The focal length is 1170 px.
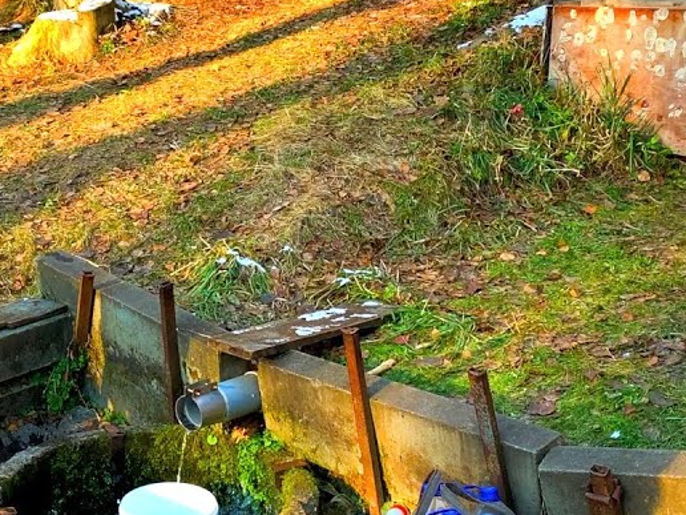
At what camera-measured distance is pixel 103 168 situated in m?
7.01

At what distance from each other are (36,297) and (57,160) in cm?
180

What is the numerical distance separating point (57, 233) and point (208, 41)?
405 centimetres

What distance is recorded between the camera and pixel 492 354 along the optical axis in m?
4.77

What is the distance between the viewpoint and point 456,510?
143 inches

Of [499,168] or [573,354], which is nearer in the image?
[573,354]

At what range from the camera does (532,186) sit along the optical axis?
258 inches

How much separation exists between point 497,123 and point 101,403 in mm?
2944

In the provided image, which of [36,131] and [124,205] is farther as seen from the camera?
[36,131]

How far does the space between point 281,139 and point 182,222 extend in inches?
43.6

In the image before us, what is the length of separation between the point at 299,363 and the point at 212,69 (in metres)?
4.88

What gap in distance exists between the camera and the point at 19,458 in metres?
4.38

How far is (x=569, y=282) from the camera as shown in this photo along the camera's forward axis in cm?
542

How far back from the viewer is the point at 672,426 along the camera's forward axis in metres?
4.16

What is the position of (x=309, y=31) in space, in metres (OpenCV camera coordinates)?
(-0.29, -1.85, 9.64)

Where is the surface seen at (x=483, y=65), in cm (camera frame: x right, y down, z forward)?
(89, -124, 776)

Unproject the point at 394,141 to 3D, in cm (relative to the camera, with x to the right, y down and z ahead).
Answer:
(28, -66, 683)

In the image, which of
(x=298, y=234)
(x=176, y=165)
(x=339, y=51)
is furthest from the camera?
(x=339, y=51)

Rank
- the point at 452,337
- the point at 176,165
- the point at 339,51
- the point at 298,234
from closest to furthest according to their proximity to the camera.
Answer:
the point at 452,337
the point at 298,234
the point at 176,165
the point at 339,51

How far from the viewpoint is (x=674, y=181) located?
6.79 metres

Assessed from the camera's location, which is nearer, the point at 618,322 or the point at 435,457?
the point at 435,457

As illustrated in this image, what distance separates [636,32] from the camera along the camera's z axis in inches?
275

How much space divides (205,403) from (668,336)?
1852mm
